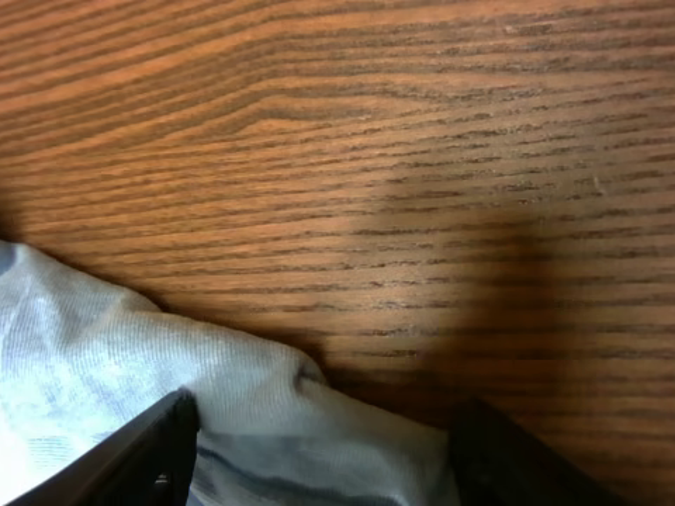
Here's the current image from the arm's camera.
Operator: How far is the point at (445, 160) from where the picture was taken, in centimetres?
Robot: 10.0 cm
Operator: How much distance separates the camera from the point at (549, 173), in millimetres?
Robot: 95 mm
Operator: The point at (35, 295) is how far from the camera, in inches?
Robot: 4.4 in
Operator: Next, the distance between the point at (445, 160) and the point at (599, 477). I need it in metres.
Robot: 0.072 m
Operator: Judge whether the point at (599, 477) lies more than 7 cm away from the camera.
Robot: yes
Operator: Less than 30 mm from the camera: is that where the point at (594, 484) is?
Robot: no
